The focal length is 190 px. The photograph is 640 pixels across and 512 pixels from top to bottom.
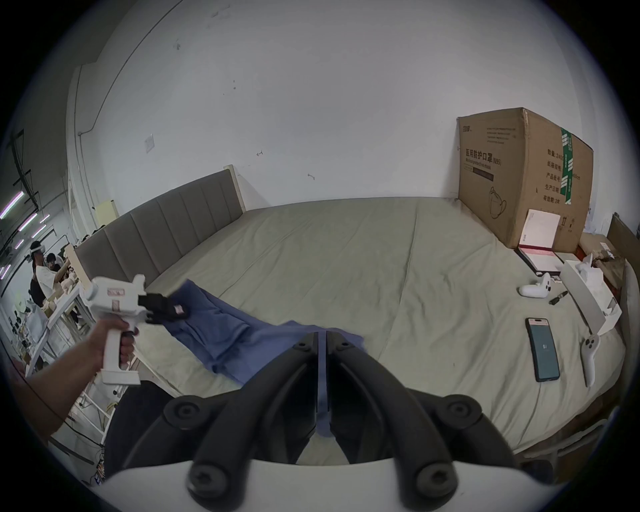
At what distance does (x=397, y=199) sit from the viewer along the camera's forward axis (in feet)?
3.300

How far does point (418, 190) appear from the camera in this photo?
1.004 m

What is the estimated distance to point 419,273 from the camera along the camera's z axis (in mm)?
456

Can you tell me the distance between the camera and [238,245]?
0.803 m

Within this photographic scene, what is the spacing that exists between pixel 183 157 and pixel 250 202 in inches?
32.58

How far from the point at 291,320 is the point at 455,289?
0.399 meters

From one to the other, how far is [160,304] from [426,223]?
2.906ft

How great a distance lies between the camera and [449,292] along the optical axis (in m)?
0.377

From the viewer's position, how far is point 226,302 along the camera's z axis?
1.579ft

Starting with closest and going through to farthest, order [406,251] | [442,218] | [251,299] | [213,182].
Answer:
[251,299], [406,251], [442,218], [213,182]

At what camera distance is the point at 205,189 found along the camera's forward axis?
99.0 centimetres

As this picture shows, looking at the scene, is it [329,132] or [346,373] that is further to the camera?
[329,132]

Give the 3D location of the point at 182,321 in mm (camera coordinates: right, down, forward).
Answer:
(-291, 138, 318)

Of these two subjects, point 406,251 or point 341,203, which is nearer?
point 406,251

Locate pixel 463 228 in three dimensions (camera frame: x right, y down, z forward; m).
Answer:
(0.578, -0.113, 0.615)

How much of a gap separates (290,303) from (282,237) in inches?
16.07

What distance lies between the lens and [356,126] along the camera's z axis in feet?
2.945
